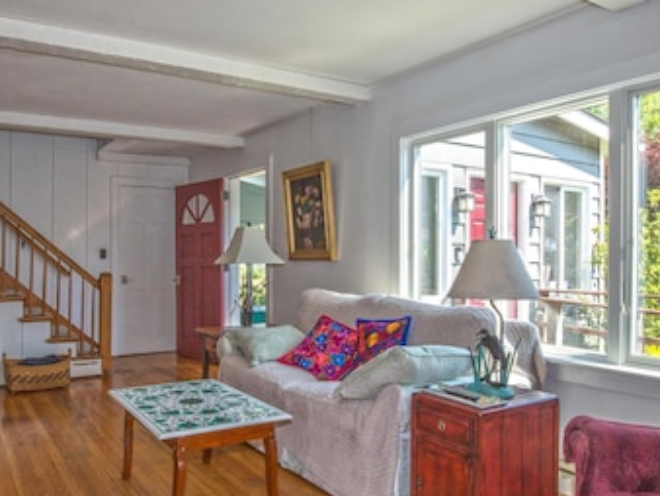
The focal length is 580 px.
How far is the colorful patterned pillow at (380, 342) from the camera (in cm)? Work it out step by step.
Opposite edges: (355, 328), (411, 328)
Physical size ≈ 31.4 cm
Apparent size = 411 − 355 = 56 px
Distance from the camera = focal length × physical size / apparent size = 580 × 31.4 / 56 = 325.2 cm
